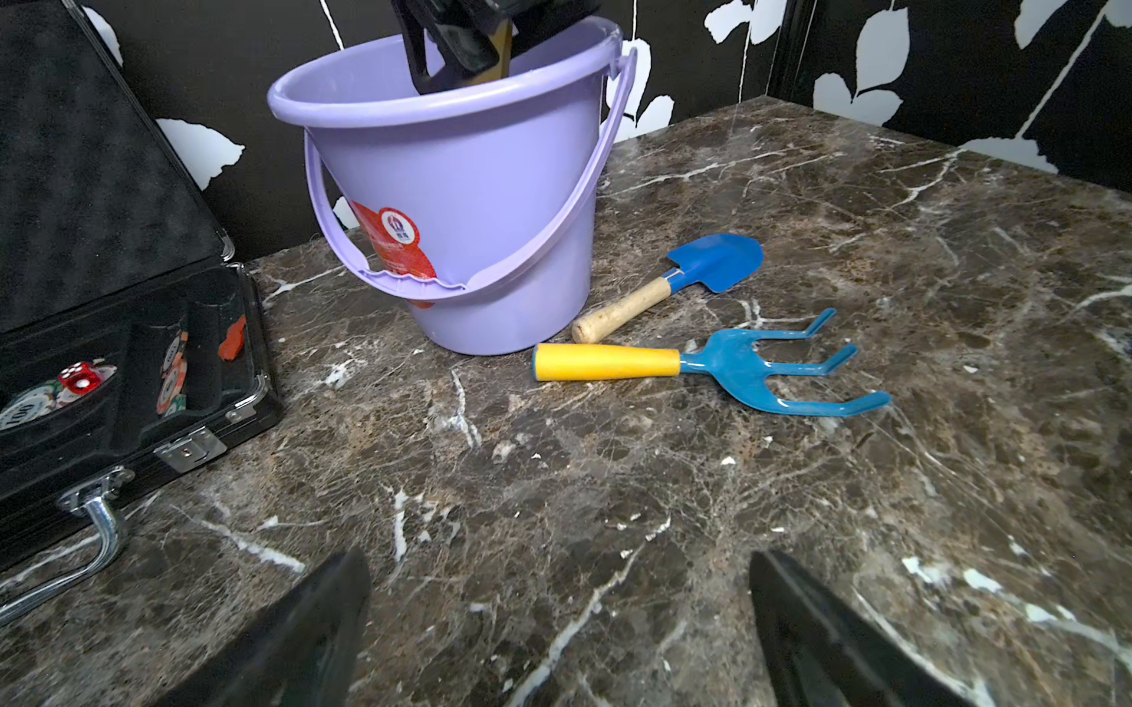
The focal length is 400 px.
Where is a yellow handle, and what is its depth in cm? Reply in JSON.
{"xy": [563, 362], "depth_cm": 27.6}
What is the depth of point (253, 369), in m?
0.285
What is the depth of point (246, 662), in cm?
6.4
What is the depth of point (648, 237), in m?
0.408
